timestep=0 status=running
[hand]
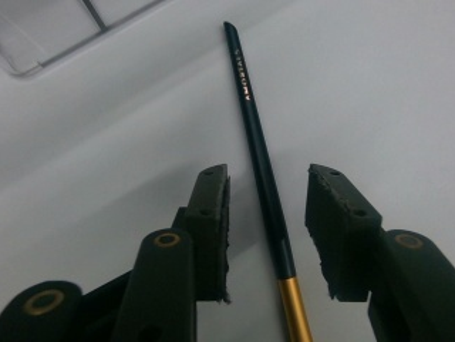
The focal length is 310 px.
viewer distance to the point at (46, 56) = 13 cm
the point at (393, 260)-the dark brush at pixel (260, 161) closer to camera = the point at (393, 260)
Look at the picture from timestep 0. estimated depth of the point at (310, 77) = 14 cm
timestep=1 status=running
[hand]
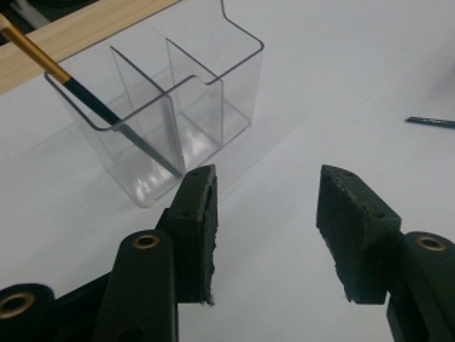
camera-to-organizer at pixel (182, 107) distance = 19 cm
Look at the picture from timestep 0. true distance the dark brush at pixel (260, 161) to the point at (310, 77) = 5 cm
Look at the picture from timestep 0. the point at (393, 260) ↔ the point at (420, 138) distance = 9 cm
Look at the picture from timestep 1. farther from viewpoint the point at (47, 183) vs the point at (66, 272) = the point at (47, 183)
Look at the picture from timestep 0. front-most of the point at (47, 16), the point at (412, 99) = the point at (47, 16)
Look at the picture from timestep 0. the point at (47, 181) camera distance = 13 cm
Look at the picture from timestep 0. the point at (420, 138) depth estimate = 13 cm
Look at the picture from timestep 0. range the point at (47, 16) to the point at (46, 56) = 2 cm
